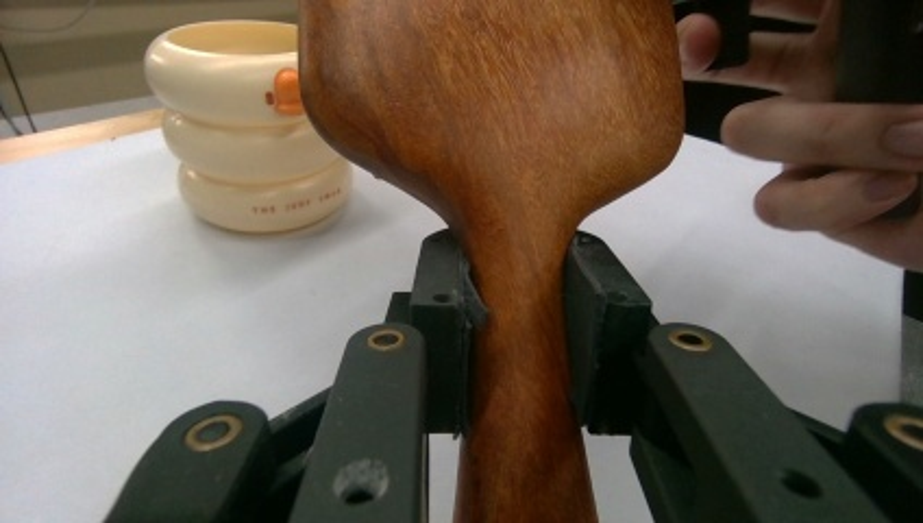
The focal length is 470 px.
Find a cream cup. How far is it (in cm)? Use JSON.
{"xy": [277, 208], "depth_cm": 26.5}
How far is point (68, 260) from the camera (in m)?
0.248
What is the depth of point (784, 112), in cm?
15.3
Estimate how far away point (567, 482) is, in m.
0.080
